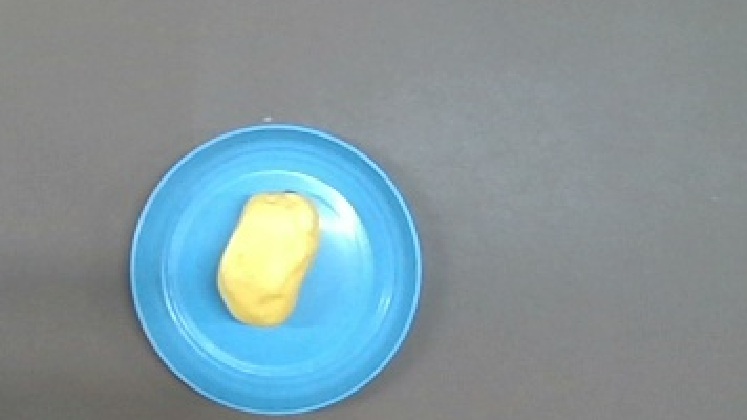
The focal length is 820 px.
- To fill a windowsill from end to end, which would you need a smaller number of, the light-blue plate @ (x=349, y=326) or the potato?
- the light-blue plate
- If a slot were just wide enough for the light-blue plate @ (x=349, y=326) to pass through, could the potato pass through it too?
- yes
